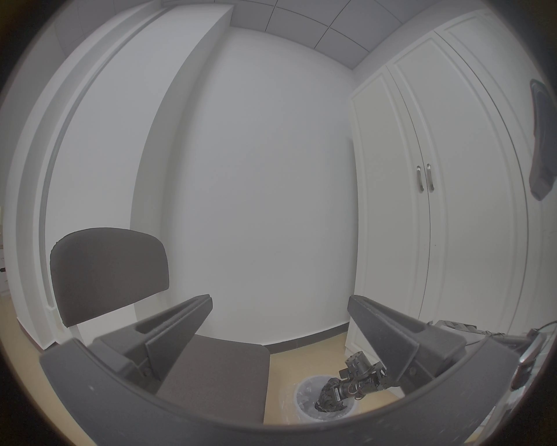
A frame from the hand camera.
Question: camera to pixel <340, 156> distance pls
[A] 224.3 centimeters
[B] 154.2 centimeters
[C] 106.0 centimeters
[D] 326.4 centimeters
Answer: C

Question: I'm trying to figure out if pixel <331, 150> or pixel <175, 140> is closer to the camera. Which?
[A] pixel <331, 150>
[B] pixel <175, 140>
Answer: B

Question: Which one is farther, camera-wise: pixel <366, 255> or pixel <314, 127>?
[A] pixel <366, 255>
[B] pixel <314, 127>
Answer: B

